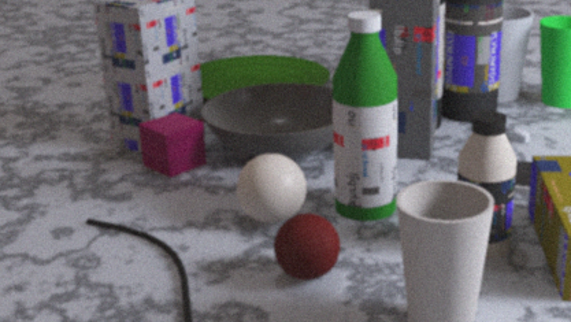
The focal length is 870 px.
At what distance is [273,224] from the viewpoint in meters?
0.849

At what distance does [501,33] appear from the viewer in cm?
109.5

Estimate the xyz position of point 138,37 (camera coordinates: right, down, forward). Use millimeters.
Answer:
(-158, -134, 968)

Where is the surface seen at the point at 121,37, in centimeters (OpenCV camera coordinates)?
(-18.0, -13.6, 98.2)

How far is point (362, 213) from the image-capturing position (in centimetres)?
84.1

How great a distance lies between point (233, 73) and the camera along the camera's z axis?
1.282 m

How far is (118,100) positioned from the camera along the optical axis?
102.0cm

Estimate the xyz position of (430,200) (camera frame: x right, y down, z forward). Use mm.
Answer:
(113, 31, 669)

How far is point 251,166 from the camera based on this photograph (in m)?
0.828

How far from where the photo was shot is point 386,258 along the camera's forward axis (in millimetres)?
776

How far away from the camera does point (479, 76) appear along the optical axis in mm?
1052

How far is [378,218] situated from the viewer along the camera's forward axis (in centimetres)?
84.5
